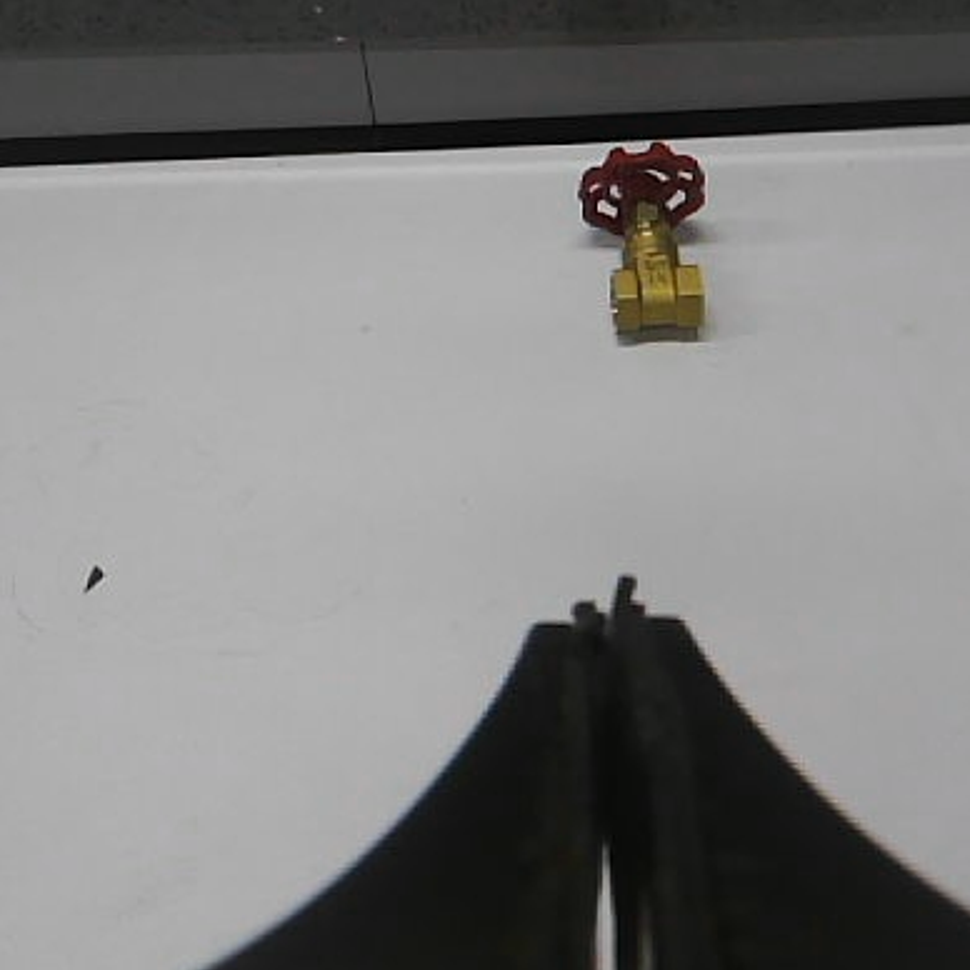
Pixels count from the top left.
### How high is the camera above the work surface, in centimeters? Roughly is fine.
33

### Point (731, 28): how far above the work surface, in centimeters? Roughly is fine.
6

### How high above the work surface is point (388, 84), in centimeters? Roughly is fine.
3

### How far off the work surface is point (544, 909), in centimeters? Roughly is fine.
26

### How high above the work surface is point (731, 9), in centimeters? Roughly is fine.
7

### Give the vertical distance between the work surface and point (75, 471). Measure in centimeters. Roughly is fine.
0

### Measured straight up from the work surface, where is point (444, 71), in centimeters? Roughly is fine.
4

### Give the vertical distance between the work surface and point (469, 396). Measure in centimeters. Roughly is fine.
0

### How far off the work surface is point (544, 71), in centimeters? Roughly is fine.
3

